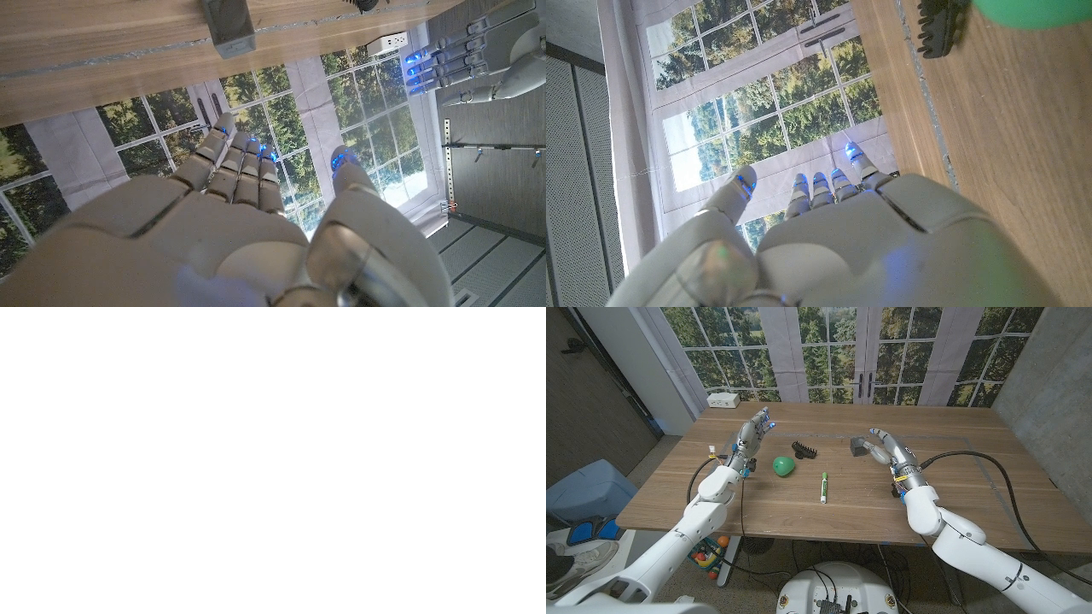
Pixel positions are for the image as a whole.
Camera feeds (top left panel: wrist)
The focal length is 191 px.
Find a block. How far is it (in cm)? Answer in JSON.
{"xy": [228, 24], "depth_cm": 23.4}
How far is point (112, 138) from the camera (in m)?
0.519
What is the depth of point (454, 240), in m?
1.628
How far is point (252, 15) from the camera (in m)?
0.299
